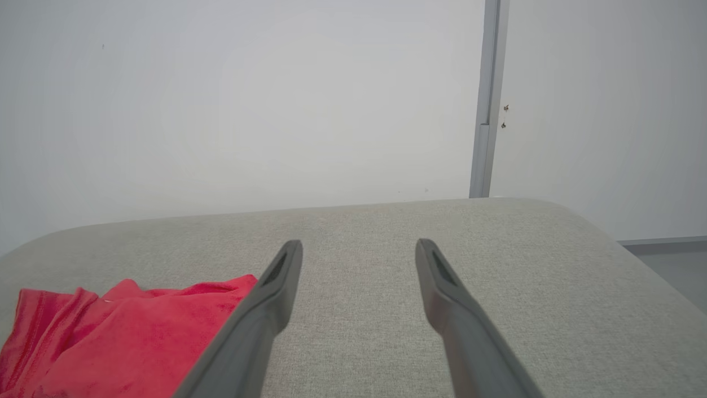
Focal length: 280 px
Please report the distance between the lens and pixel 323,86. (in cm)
58.5 cm
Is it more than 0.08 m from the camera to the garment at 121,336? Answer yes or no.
yes
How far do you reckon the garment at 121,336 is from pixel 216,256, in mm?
171 mm
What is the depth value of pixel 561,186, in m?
0.719 m
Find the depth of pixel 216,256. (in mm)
376 mm
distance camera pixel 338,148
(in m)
0.646 m
